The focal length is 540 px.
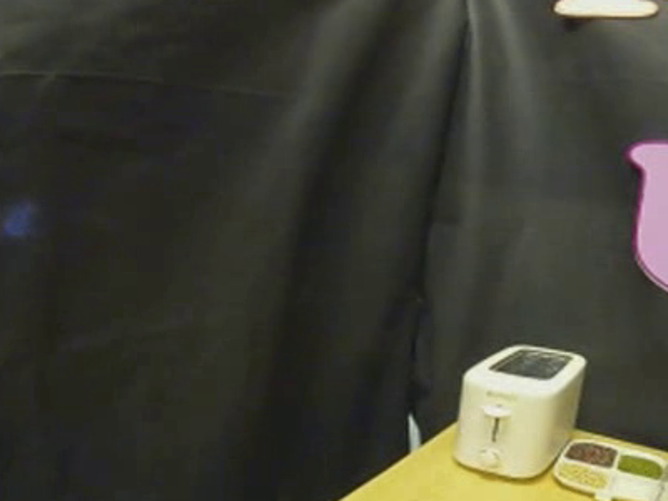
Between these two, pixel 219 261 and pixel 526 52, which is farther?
pixel 526 52

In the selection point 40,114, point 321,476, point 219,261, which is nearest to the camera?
point 40,114

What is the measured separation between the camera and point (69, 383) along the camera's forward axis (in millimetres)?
518

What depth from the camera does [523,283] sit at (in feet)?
2.666

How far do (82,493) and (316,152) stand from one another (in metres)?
0.565

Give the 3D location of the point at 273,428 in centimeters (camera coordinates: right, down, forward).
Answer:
(-9.3, 28.2, 71.9)

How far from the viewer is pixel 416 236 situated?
88.4 centimetres

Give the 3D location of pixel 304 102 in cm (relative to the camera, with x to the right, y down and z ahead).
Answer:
(-4.5, -23.0, 70.3)

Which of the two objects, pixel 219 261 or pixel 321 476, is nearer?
pixel 219 261

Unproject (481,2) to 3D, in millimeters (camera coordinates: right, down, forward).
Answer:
(235, -535, 863)

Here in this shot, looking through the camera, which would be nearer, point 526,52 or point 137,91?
point 137,91

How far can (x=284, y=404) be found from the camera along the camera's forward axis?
2.393 feet

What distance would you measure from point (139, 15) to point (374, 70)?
0.382 m

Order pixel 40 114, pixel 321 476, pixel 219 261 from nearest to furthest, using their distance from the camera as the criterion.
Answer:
pixel 40 114
pixel 219 261
pixel 321 476

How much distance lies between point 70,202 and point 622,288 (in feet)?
2.441

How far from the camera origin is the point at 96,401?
0.540 metres

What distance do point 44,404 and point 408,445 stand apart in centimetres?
70.0

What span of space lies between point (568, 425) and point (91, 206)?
2.298 ft

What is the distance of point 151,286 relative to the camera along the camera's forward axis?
0.587 metres

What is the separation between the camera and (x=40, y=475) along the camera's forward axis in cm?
48.4

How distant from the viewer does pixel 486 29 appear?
85.6cm

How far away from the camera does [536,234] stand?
801 mm

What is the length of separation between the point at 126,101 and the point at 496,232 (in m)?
0.596
